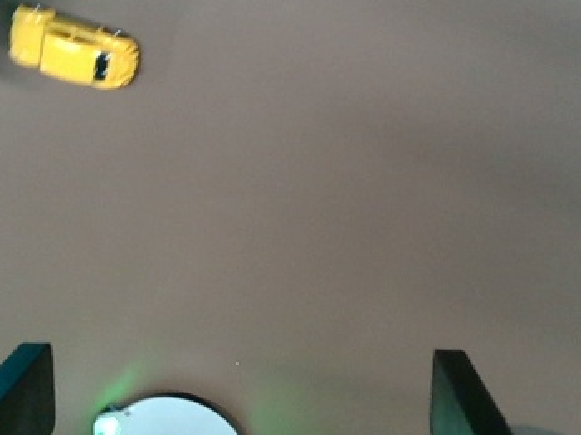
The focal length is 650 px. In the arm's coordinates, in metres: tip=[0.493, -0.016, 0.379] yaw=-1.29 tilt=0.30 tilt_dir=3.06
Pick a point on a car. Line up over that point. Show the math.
Car: at (77, 50)
Going straight down, the gripper lands at: (322, 47)
Offset right in the picture: about -0.195 m
Offset up in the picture: about 0.003 m
Picture right, in the arm's axes = (cos(yaw), sin(yaw)) = (cos(-1.29), sin(-1.29)) = (0.277, -0.961)
Picture up, in the arm's axes = (-sin(yaw), cos(yaw)) = (0.961, 0.277)
Move = offset right * picture right + offset up * picture up = -0.195 * (0.277, -0.961) + 0.003 * (0.961, 0.277) = (-0.051, 0.188) m
Target = tip + move = (0.493, -0.016) + (-0.051, 0.188) = (0.442, 0.172) m
Length of the move = sqrt((-0.051)^2 + 0.188^2) = 0.195 m
Lined up before the move (within 0.02 m)? 0.195 >= 0.02, so no
